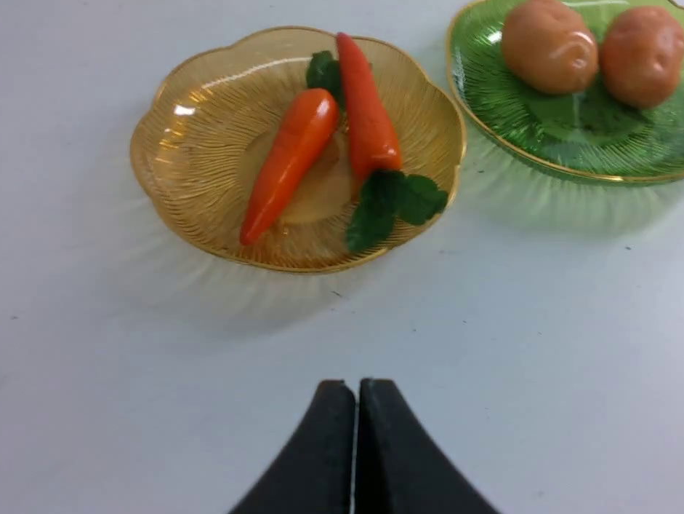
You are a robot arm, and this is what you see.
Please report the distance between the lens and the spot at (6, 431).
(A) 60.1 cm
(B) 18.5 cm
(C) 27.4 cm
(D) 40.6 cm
(D)
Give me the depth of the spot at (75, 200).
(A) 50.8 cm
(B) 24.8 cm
(A)
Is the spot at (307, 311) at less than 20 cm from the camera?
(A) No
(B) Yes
(A)
